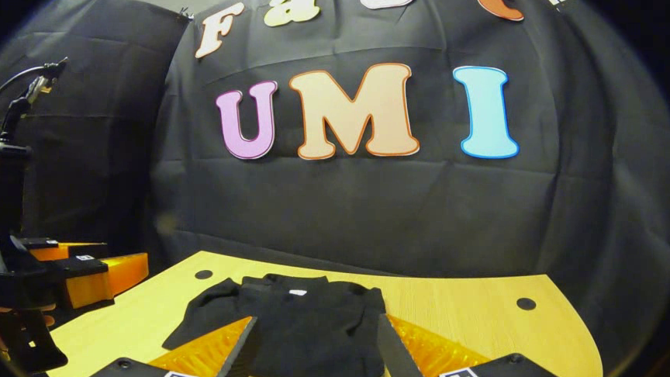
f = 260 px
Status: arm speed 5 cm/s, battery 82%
**Question:** Report the depth difference of the spot at pixel (367, 171) with respect to the spot at pixel (495, 350). Tell me briefly.
**Answer:** Around 17.0 inches deeper.

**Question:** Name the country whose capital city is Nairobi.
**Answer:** Nairobi is the capital of Kenya.

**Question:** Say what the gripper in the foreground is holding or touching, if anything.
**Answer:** Nothing clearly held; it's over the dark garment

**Question:** Estimate depth: the spot at pixel (442, 75). Tell me briefly.
**Answer:** Somewhere near 24.0 inches.

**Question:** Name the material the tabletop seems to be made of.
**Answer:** Light wood or wood laminate

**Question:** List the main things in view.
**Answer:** Dark garment, table, letters, black curtain, robot grippers

**Question:** depth from camera for the garment at (303, 338)
Tell me briefly.
**Answer:** The depth is 12.6 inches.

**Question:** Find the real distance, not the image one, between the spot at pixel (495, 350) and the garment at (303, 338). Tell me briefly.
**Answer:** Around 12.5 inches.

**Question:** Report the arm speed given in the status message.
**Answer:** The arm speed is 5 cm/s.

